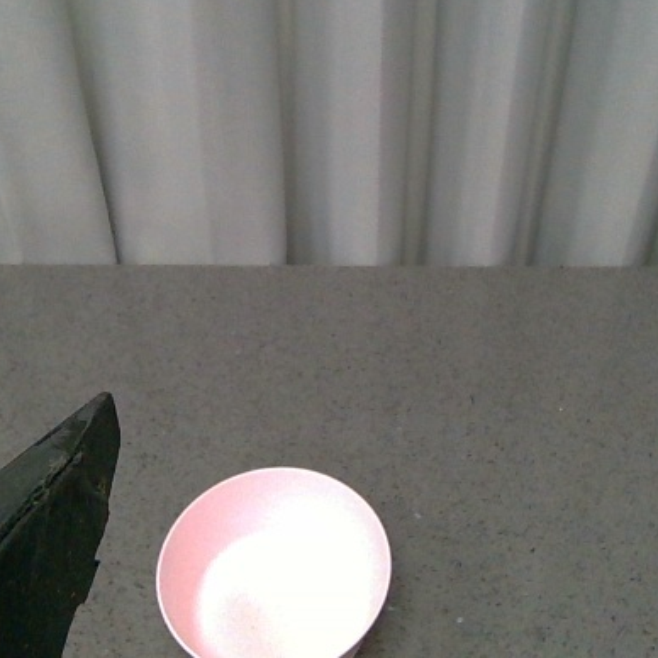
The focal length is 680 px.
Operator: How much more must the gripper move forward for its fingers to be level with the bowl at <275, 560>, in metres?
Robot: 0.180
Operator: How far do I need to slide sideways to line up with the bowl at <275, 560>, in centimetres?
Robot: left 3.9
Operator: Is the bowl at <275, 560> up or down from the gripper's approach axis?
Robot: down
